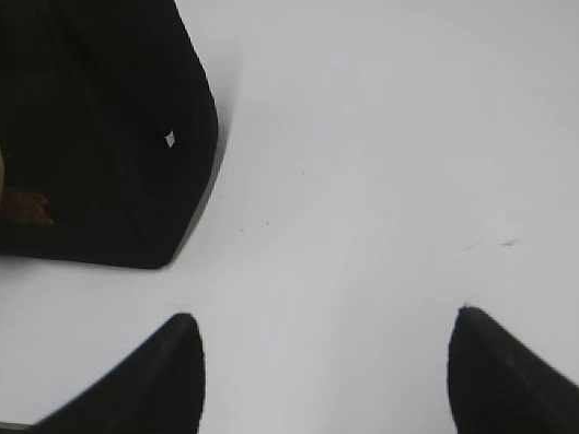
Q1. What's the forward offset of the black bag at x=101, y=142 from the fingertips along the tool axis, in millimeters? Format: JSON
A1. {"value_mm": 206}

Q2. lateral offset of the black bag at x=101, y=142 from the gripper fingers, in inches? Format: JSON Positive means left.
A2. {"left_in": 4.9}

